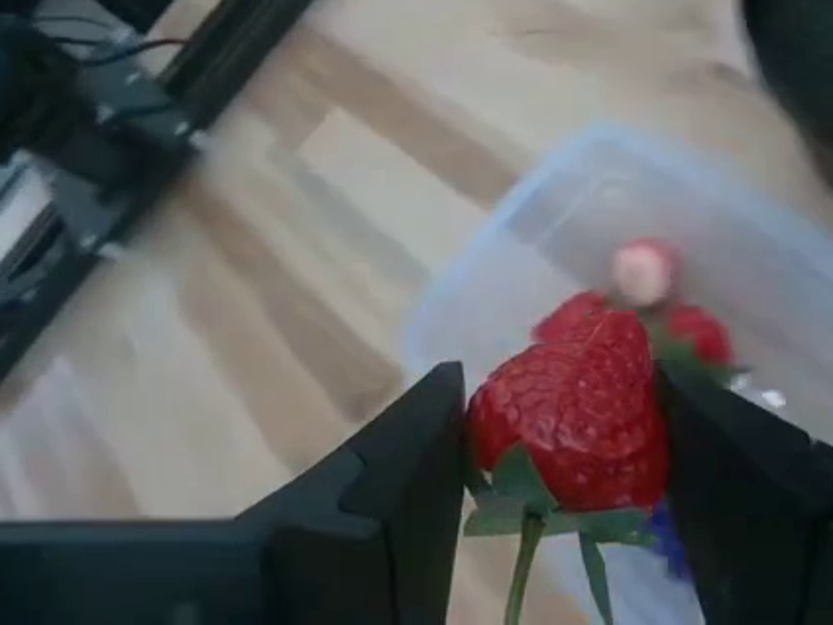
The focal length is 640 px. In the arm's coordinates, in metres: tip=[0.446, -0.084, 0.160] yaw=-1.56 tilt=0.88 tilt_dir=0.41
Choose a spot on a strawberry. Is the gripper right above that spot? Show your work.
Strawberry: pixel (568, 407)
Spot straight below the gripper: (558, 383)
Gap right in the image ≈ 0.007 m
Gap up in the image ≈ -0.008 m
Image right, in the arm's axes = (cos(yaw), sin(yaw)) = (cos(-1.56), sin(-1.56)) = (0.011, -1.000)
Image up, in the arm's axes = (-sin(yaw), cos(yaw)) = (1.000, 0.011)
Move = gap right * image right + gap up * image up = 0.007 * (0.011, -1.000) + (-0.008) * (1.000, 0.011) = (-0.008, -0.007) m
Target = tip + move = (0.446, -0.084) + (-0.008, -0.007) = (0.438, -0.091) m
Length of the move = sqrt((-0.008)^2 + (-0.007)^2) = 0.011 m
Lined up (within 0.02 m)? 0.011 < 0.02, so yes
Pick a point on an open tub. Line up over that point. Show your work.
Open tub: pixel (830, 354)
Spot straight below the gripper: (558, 383)
Gap right in the image ≈ 0.053 m
Gap up in the image ≈ 0.047 m
Image right, in the arm's axes = (cos(yaw), sin(yaw)) = (cos(-1.56), sin(-1.56)) = (0.011, -1.000)
Image up, in the arm's axes = (-sin(yaw), cos(yaw)) = (1.000, 0.011)
Move = gap right * image right + gap up * image up = 0.053 * (0.011, -1.000) + 0.047 * (1.000, 0.011) = (0.048, -0.052) m
Target = tip + move = (0.446, -0.084) + (0.048, -0.052) = (0.494, -0.136) m
Length of the move = sqrt(0.048^2 + (-0.052)^2) = 0.071 m
Lined up before moving (within 0.02 m)? 0.071 >= 0.02, so no
